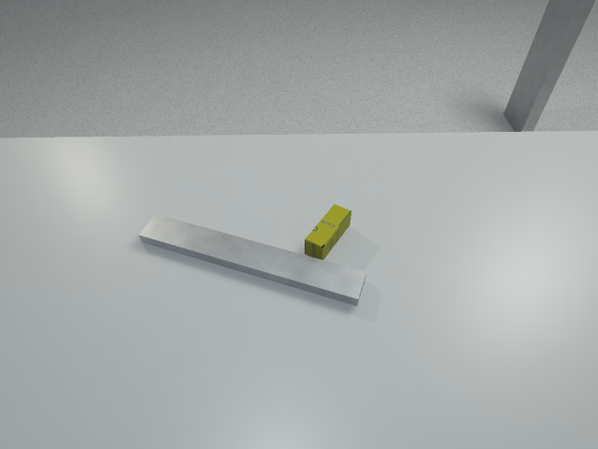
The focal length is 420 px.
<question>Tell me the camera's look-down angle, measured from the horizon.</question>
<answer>46 deg</answer>
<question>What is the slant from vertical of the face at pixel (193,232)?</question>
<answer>90 deg</answer>
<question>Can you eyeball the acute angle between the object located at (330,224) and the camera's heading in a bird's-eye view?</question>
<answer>32 deg</answer>
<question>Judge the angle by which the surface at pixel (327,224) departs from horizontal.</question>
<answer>0 deg</answer>
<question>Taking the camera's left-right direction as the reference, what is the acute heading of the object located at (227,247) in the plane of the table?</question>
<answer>20 deg</answer>
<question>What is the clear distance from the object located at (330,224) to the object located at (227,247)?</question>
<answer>0.5 centimeters</answer>
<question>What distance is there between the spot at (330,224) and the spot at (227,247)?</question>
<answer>10.7 centimeters</answer>
